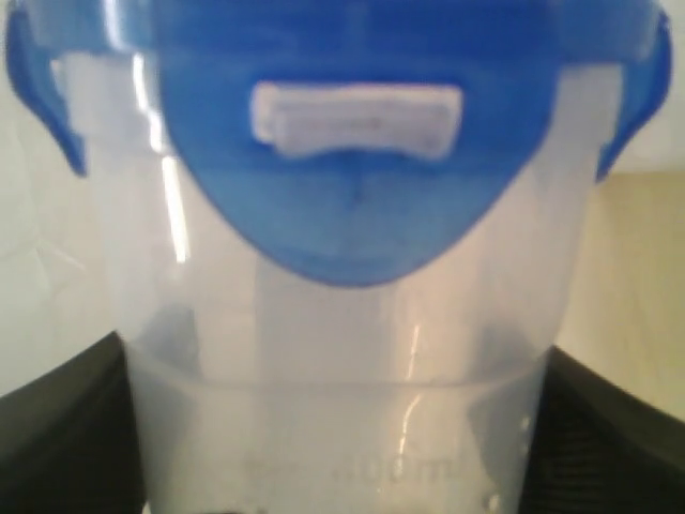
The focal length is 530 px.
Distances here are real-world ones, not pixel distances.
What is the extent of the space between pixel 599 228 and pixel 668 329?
0.03 metres

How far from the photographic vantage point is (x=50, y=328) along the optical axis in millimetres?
447

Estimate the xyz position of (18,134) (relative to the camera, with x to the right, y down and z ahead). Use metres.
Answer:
(-0.267, -0.082, 0.441)

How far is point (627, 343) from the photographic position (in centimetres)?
16.8

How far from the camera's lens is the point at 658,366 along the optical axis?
0.16 meters

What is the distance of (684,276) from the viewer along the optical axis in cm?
14.3

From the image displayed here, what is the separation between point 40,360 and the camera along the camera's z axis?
44.3cm

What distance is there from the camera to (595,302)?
173 millimetres

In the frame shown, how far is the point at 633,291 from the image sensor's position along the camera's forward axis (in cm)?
15.9

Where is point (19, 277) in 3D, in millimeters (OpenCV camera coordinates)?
(-264, 37, 439)

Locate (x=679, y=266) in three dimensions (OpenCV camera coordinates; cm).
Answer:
(9.1, 0.9, 14.3)

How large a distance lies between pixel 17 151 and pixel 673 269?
0.47 metres

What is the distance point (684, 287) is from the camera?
0.14 meters

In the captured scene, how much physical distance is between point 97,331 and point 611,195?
1.419ft

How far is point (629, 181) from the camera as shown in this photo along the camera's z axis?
0.479ft

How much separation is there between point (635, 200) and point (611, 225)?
0.47 inches

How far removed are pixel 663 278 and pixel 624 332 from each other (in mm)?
27
